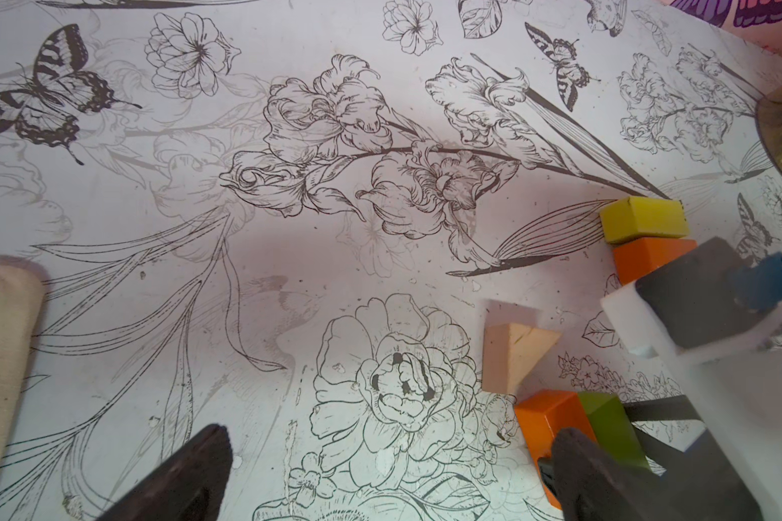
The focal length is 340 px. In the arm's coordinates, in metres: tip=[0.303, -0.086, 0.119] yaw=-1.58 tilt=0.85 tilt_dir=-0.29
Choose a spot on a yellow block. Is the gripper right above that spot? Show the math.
Yellow block: at (643, 218)
Where the gripper would land: (336, 413)
Error right in the picture ~ 0.234 m
Error up in the picture ~ 0.132 m
Picture right, in the arm's axes = (cos(yaw), sin(yaw)) = (cos(-1.58), sin(-1.58)) = (-0.009, -1.000)
Picture up, in the arm's axes = (-sin(yaw), cos(yaw)) = (1.000, -0.009)
Move = error right * picture right + error up * picture up = 0.234 * (-0.009, -1.000) + 0.132 * (1.000, -0.009) = (0.130, -0.235) m
Target = tip + move = (0.303, -0.086) + (0.130, -0.235) = (0.433, -0.321) m
Length of the move = sqrt(0.130**2 + (-0.235)**2) = 0.269 m
Lined up (within 0.02 m)? 0.269 >= 0.02, so no
